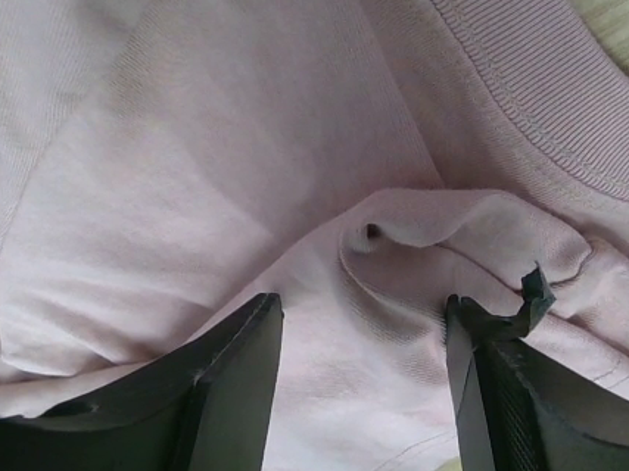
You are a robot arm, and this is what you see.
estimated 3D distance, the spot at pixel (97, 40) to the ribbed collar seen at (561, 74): 11 centimeters
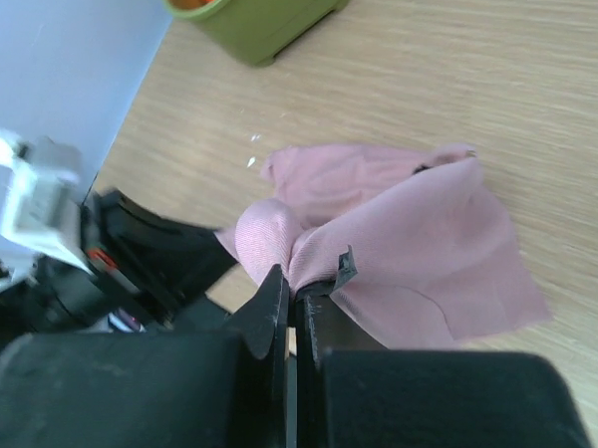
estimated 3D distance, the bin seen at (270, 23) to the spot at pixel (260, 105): 13 centimeters
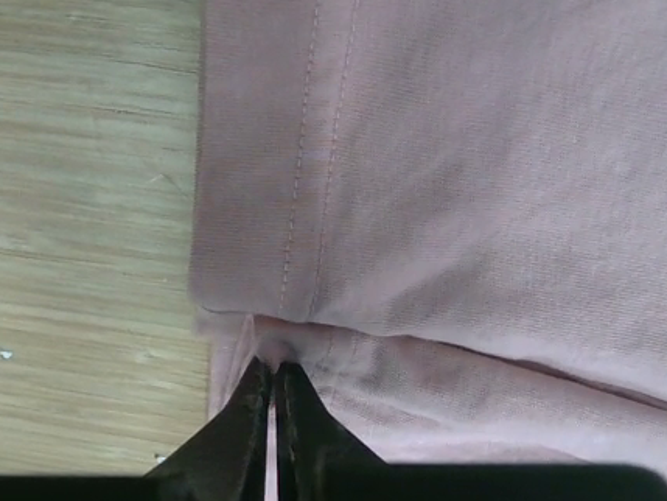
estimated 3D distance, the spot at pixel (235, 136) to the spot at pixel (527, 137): 6 centimeters
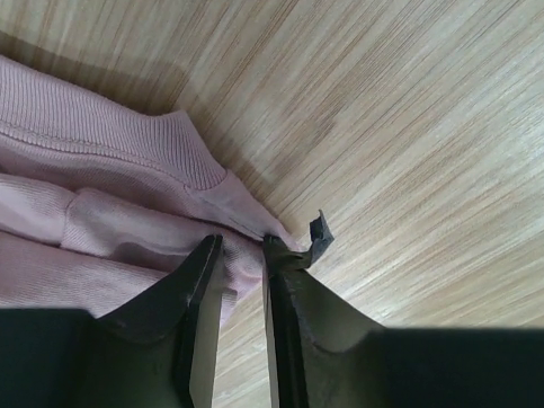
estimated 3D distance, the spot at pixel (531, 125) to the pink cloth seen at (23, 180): 14 centimeters
